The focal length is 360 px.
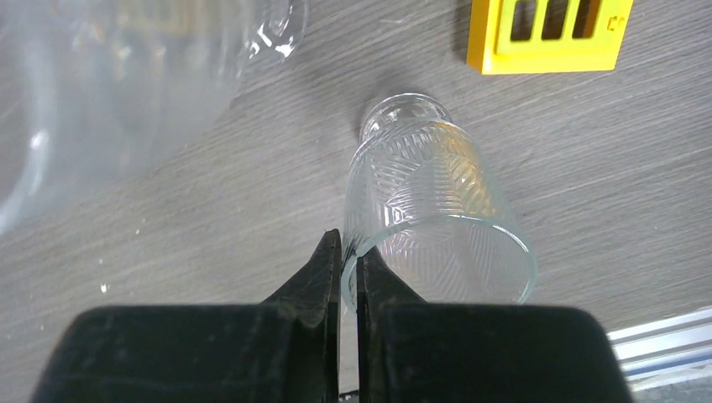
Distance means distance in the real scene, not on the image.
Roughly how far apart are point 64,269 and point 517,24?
345 mm

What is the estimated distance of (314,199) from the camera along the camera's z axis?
0.246m

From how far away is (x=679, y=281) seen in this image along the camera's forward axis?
0.283 m

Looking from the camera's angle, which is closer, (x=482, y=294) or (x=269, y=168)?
(x=482, y=294)

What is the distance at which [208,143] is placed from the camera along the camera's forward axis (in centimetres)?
22.7

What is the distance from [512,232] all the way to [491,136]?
125 mm

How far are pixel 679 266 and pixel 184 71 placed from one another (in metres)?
0.373

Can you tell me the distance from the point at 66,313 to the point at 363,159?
0.991 ft

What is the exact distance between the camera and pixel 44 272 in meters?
0.276

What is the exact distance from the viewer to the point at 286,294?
0.084 meters

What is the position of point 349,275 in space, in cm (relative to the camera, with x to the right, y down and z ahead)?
(-0.3, 2.3, 11.5)

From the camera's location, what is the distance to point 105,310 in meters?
0.034

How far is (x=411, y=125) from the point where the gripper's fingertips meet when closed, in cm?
5.7

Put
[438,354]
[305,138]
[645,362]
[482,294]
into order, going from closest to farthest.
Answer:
[438,354] < [482,294] < [305,138] < [645,362]

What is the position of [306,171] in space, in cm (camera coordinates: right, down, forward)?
(-3.4, -2.0, 23.6)

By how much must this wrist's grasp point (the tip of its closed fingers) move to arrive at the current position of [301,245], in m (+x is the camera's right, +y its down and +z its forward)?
(-0.038, 0.014, 0.115)

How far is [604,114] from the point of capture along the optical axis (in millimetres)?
218

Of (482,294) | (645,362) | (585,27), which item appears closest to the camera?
(482,294)

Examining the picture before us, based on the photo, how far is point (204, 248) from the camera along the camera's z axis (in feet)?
0.873

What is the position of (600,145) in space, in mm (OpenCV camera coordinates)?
(154, -36, 228)

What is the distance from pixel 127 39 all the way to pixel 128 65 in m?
0.014

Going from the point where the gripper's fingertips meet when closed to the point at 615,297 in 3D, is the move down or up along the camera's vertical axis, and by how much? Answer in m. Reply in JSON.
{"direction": "down", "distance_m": 0.060}

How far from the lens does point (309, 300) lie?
8.1 centimetres

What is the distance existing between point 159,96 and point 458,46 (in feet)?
0.567

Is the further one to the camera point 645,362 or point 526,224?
point 645,362

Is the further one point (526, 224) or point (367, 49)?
point (526, 224)

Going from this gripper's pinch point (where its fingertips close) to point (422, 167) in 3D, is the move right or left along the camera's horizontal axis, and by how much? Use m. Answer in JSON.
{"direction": "right", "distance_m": 0.027}
